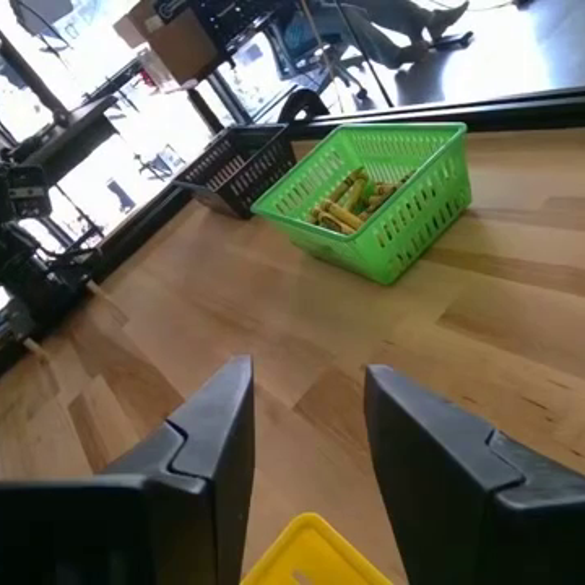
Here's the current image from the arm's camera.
On the wrist camera, does the arm need to shift up or down to be pointed dead at the green bin at (398,148)? up
How much approach distance remains between the fingertips and the yellow bin at (312,558) in metres? Roughly is fine. 0.04
How far should the hand move laterally to line up with the green bin at (398,148) in metres? Roughly is fine. right 0.08
What's the distance from my viewpoint to the green bin at (398,148) in metres? Roughly is fine. 0.40
